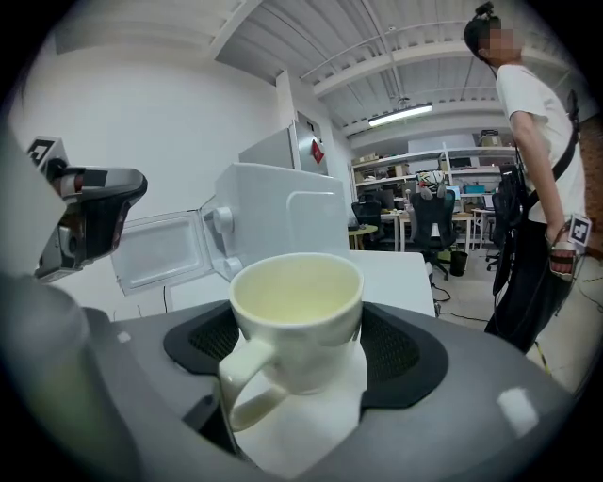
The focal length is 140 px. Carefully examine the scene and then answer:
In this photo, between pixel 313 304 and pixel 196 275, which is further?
pixel 196 275

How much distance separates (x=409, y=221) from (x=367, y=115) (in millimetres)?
2415

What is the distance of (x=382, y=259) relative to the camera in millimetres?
433

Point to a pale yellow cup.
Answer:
(298, 319)

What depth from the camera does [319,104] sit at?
5.528 feet

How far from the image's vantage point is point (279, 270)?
0.327 ft

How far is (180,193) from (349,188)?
9.152ft

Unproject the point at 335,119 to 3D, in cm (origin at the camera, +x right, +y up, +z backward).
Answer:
(73.5, 246.3, -242.3)

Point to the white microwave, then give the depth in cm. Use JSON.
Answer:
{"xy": [274, 218], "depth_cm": 20.1}

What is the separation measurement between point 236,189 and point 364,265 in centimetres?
40.2

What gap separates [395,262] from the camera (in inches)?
15.31

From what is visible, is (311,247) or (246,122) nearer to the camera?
(311,247)

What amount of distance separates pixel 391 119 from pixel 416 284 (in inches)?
113.12

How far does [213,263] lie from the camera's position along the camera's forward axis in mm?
483

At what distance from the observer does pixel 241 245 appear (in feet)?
0.594

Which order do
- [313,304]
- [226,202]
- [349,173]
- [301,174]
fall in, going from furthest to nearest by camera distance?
[349,173]
[301,174]
[226,202]
[313,304]

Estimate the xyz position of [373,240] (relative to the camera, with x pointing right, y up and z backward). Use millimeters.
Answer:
(1102, -55, -2010)

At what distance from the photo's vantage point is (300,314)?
0.103 m

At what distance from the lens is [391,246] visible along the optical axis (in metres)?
2.339
